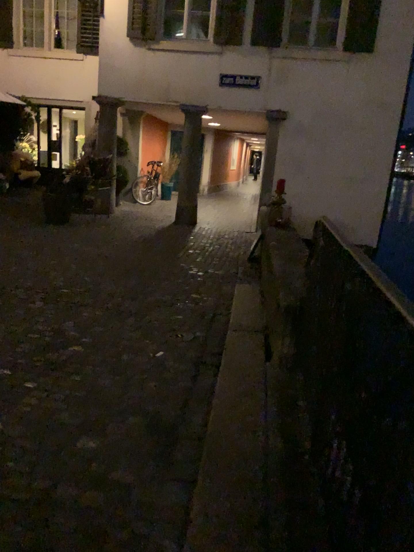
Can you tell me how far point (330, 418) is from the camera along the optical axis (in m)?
1.90

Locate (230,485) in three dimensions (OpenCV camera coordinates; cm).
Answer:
(10, 89, 189)

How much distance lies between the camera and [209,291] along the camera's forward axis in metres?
4.93

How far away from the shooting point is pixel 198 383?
9.57 ft

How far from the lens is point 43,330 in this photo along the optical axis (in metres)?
3.39

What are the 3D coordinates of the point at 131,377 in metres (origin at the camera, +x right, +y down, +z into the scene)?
(-0.47, 0.68, 2.88)

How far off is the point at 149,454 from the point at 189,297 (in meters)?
2.58

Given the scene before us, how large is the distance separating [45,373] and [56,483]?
3.32 feet

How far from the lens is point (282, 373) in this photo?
9.66ft

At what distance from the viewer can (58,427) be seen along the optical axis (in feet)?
7.37

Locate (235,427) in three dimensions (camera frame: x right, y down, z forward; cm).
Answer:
(15, 79, 231)

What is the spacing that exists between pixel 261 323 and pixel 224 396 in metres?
1.33

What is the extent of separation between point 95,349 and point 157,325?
0.72 meters

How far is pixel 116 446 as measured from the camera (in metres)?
2.15

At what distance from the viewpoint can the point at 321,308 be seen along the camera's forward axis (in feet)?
7.75

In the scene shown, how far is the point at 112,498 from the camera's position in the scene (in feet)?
6.01
